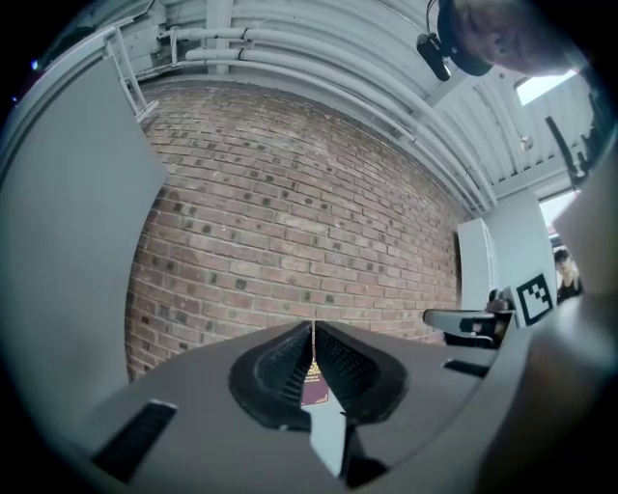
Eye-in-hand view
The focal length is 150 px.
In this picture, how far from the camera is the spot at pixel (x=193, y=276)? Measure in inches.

Roughly 17.5in from the viewpoint.

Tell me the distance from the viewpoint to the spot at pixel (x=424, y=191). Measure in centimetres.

Looks like 105.4cm.

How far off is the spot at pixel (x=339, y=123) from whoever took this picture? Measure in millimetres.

880mm.

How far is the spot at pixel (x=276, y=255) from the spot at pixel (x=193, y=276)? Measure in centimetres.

I get 32.8cm.

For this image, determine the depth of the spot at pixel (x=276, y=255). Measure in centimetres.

It's about 56.2cm away.

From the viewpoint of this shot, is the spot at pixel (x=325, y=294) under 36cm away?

No.

